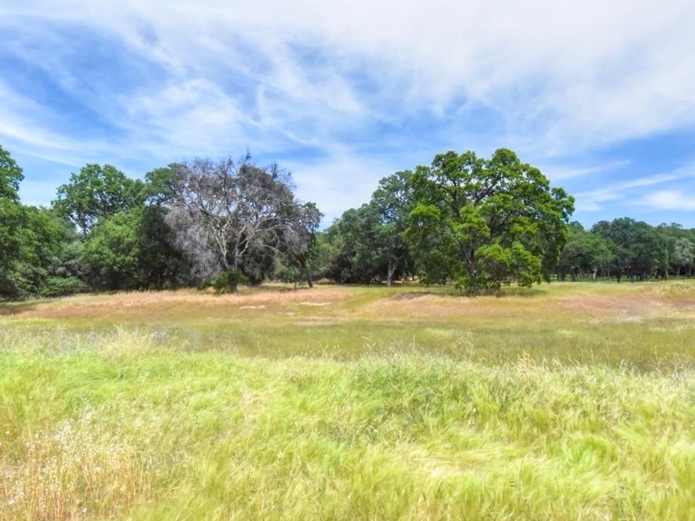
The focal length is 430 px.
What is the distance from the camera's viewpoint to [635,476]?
4513mm

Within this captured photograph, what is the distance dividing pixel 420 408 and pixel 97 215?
79.7m

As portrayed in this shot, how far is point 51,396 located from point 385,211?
226ft

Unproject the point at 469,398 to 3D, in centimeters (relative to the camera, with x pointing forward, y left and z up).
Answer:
(739, -215, -246)

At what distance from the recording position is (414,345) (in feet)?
43.0

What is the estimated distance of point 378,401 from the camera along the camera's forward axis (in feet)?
23.8

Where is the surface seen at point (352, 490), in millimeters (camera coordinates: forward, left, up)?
(3989, -53, -2232)

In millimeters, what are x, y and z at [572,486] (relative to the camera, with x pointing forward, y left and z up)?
(4234, -2303, -2333)

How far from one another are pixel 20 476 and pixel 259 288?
50.7 m

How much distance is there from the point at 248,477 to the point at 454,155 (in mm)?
44955

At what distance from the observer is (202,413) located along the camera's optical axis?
6.31m

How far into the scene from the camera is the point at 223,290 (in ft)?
161

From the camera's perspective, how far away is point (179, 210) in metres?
50.0

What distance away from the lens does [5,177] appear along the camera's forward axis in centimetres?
3890

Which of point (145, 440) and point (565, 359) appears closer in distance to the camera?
point (145, 440)

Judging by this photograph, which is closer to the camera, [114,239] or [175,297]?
[175,297]

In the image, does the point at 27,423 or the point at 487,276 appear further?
the point at 487,276

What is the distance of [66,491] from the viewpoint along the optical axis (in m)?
3.73

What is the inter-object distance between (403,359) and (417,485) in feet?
18.6

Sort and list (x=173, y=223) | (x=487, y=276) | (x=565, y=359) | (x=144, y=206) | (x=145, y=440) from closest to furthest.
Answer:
(x=145, y=440) < (x=565, y=359) < (x=487, y=276) < (x=173, y=223) < (x=144, y=206)

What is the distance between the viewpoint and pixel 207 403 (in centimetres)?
700

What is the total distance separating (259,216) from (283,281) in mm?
13884

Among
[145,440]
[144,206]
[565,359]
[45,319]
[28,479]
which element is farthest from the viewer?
[144,206]
